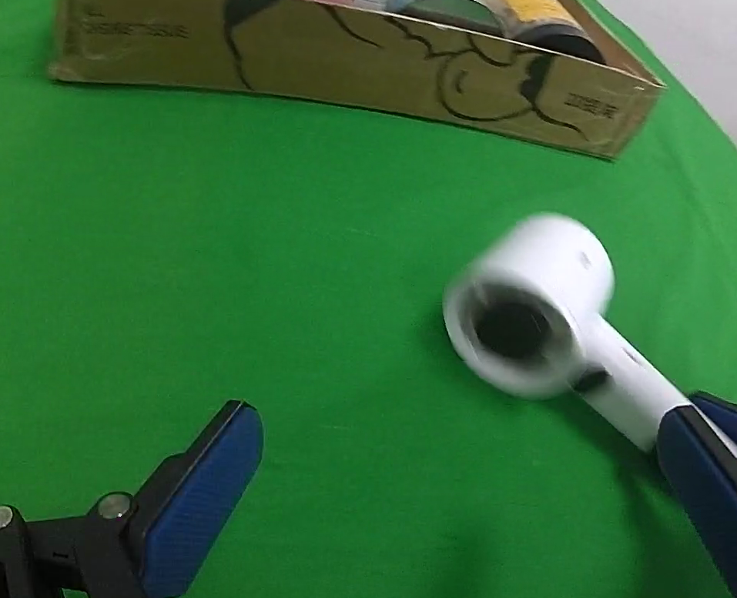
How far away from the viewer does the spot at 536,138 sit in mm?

Approximately 307 millimeters

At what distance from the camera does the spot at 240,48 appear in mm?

Approximately 233 millimeters

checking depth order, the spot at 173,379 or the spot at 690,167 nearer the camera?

The spot at 173,379

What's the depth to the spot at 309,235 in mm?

Approximately 219 millimeters

